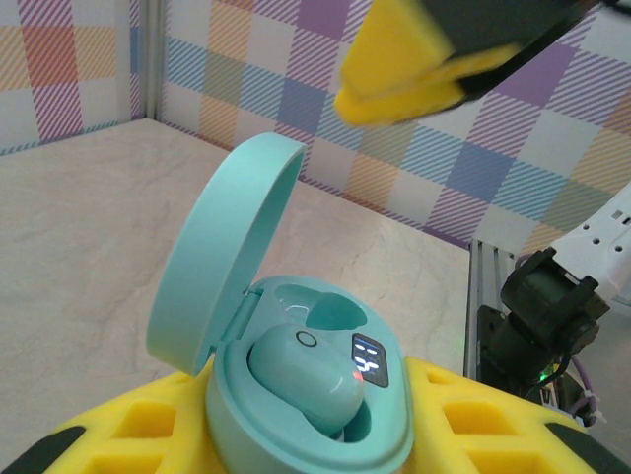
the tiny light-blue rounded earbud span: 2.2 cm
the lid near (222, 244)–the small glossy black display near (369, 353) distance: 4.1 cm
the tiny light-blue rounded earbud breadth: 1.4 cm
